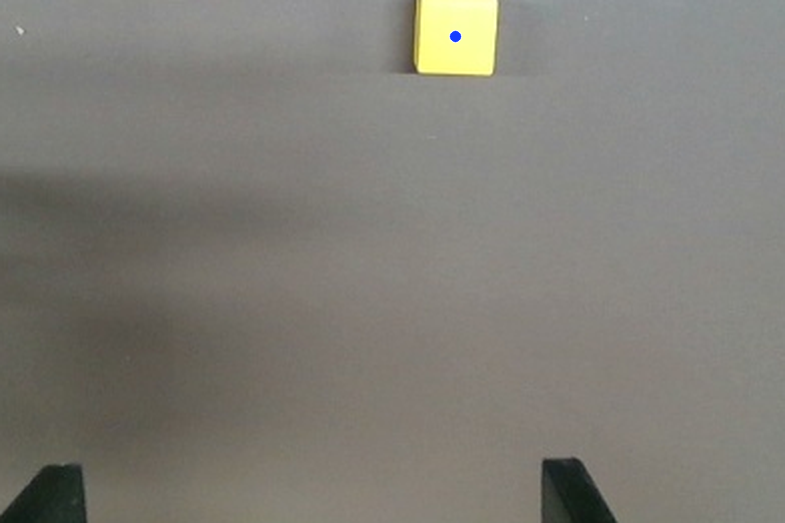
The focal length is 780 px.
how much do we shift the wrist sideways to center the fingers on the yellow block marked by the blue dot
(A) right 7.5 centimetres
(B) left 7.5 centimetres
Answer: (A)
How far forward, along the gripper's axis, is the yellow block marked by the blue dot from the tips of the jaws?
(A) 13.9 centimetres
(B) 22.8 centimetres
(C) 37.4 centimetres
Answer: (C)
